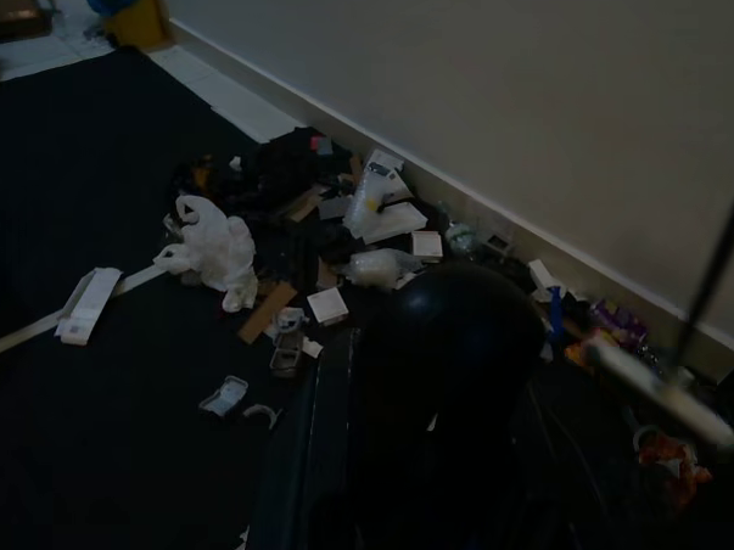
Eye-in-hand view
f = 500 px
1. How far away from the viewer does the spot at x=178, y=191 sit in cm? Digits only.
91.9
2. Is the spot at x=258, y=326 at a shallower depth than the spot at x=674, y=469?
No.
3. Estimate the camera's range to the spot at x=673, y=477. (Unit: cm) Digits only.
57.3
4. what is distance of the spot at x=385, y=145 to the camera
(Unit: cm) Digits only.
100.2
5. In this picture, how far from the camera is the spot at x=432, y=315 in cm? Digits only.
7.1
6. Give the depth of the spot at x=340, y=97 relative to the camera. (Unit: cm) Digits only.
106.3
